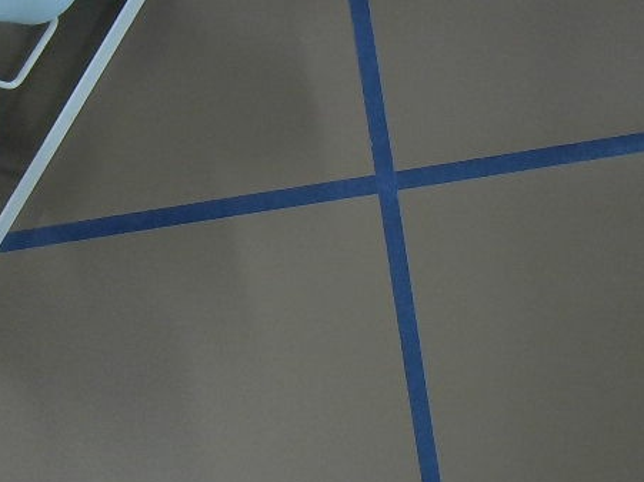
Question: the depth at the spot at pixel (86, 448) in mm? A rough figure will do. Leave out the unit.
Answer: 359

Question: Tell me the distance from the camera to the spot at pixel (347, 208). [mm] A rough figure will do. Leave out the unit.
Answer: 345

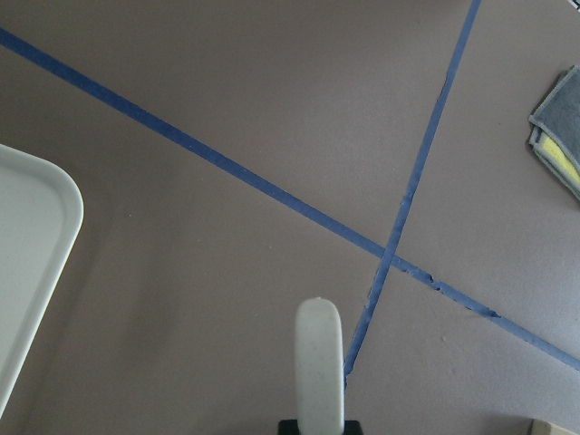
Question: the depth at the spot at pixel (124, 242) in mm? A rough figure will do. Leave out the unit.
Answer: 280

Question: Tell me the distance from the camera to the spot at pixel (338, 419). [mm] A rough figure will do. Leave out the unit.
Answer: 150

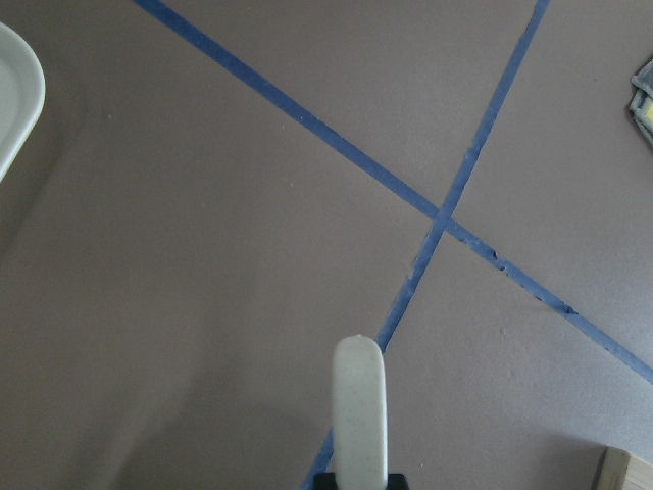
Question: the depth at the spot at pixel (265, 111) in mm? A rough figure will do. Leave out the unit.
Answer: 276

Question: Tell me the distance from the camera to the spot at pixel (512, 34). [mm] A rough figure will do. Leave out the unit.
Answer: 355

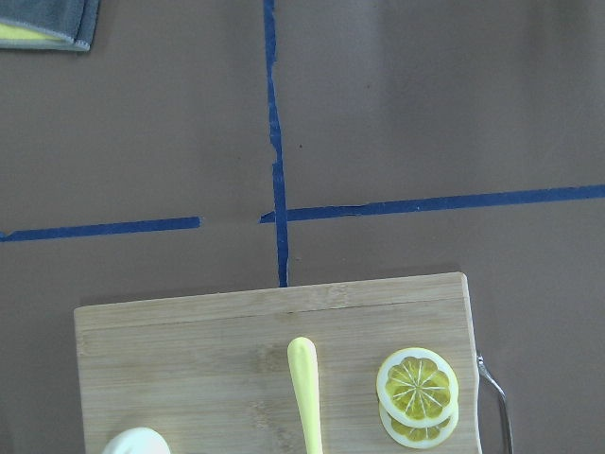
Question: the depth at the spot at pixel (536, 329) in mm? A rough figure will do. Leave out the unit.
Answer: 338

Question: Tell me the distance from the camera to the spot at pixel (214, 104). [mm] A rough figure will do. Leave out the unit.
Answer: 383

